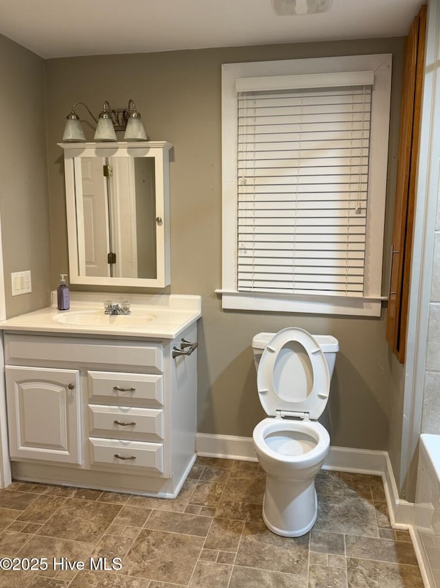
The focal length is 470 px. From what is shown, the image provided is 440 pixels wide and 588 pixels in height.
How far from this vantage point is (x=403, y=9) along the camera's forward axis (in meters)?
2.05

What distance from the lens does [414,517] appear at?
2119mm

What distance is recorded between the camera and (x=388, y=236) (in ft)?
8.11

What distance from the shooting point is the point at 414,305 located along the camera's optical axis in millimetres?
2042

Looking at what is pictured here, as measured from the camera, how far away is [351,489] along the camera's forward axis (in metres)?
2.48

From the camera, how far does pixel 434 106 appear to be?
76.3 inches

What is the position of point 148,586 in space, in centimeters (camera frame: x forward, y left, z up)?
(181, 28, -113)

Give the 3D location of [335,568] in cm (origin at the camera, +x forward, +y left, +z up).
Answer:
(191, -47, -112)

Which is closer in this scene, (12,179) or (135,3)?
(135,3)

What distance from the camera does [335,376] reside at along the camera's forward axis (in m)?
2.63

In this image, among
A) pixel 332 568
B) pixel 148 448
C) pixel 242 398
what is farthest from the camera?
pixel 242 398

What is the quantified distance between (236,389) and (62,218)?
1459 millimetres

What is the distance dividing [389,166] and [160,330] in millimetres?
1445

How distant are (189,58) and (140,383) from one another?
1.76m

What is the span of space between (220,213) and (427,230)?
1116mm

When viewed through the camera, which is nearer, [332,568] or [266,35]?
[332,568]

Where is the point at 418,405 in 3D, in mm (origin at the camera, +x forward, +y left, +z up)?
(2088, -886, -497)

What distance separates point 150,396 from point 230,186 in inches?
47.5

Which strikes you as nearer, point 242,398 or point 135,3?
point 135,3

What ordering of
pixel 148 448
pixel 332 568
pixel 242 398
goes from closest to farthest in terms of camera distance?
pixel 332 568 → pixel 148 448 → pixel 242 398

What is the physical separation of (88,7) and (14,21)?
420mm

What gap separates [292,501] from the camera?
81.9 inches

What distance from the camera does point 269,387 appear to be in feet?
7.85
